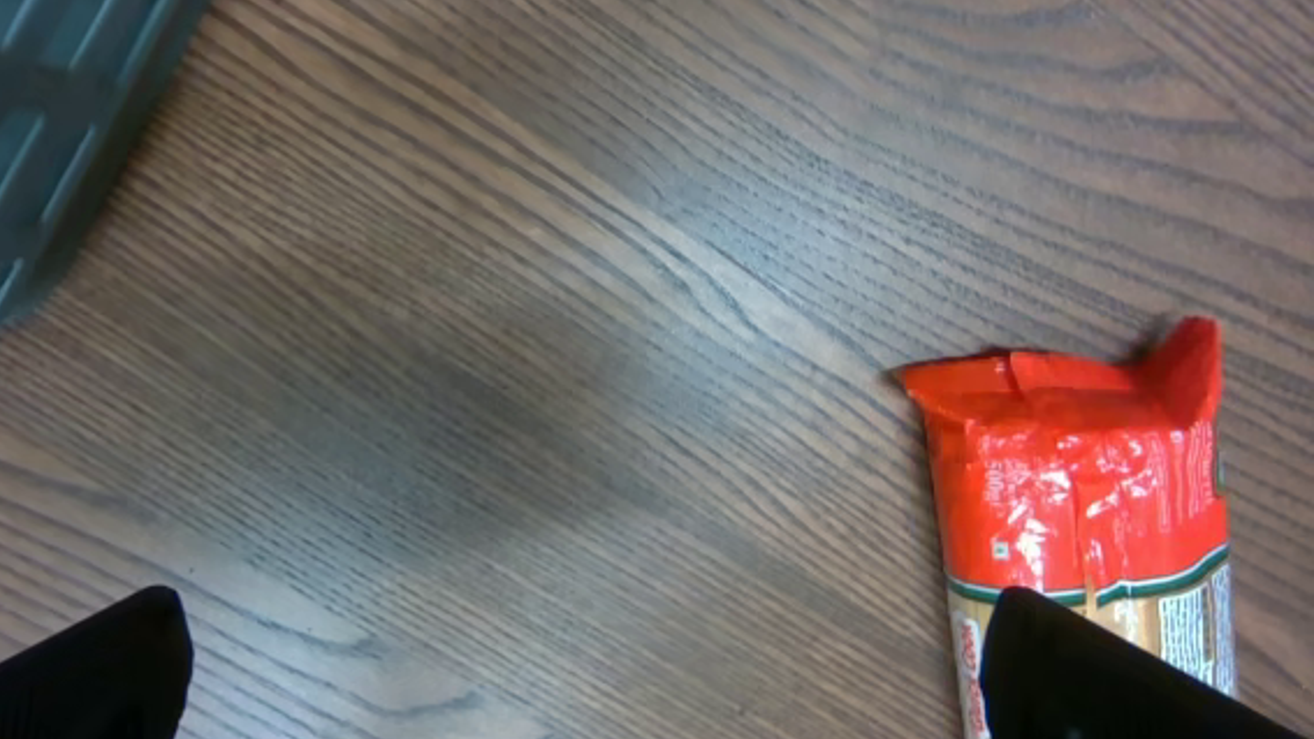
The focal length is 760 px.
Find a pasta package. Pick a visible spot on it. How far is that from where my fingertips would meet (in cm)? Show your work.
Where the fingertips would meet: pixel (569, 630), depth: about 9.5 cm
Pasta package: pixel (1078, 501), depth: about 22.5 cm
Forward = object depth - fingertip depth = 22.5 - 9.5 = 13.0 cm
Right of the fingertips: about 15.2 cm
Down from the fingertips: about 0.8 cm
Distance = sqrt(forward^2 + right^2 + down^2) = sqrt(13.0^2 + 15.2^2 + 0.8^2) = 20.0 cm
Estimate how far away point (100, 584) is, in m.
0.235
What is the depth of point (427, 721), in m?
0.248
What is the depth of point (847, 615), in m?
0.251
